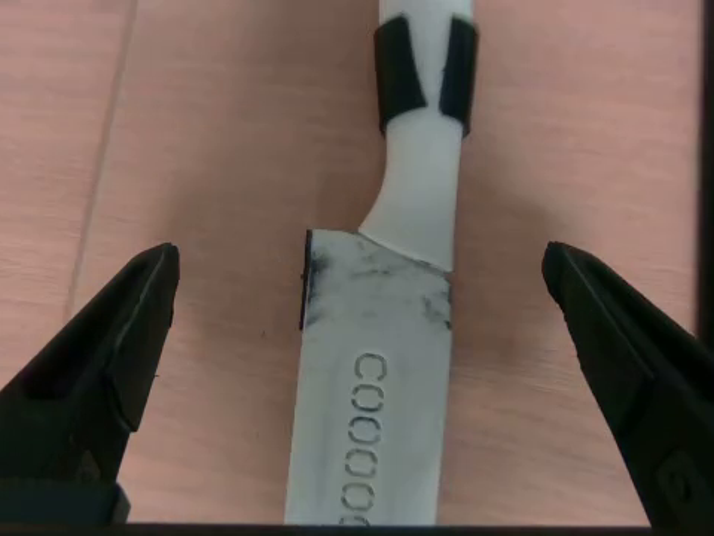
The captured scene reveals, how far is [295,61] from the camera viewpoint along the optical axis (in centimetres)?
19.1

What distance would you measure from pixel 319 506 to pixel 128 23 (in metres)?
0.20

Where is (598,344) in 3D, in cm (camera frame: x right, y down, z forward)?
(5.3, 1.7, 11.0)

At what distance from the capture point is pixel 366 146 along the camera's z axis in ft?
0.61

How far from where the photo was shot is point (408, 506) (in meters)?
0.14

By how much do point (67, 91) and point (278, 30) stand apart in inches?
3.46

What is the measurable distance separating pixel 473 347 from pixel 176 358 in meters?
0.10

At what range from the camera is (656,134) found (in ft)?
0.61

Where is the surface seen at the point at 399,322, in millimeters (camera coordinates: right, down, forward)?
(12, 16, 148)

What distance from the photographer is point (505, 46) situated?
0.633 ft

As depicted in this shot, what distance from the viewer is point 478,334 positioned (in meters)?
0.17

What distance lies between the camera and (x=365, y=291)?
14.9 cm

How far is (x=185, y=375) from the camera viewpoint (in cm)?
16.9

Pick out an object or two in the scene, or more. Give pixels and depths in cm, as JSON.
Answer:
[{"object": "knife", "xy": [384, 334], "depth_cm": 14.7}]

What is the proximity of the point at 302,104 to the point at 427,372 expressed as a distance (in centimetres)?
11.1
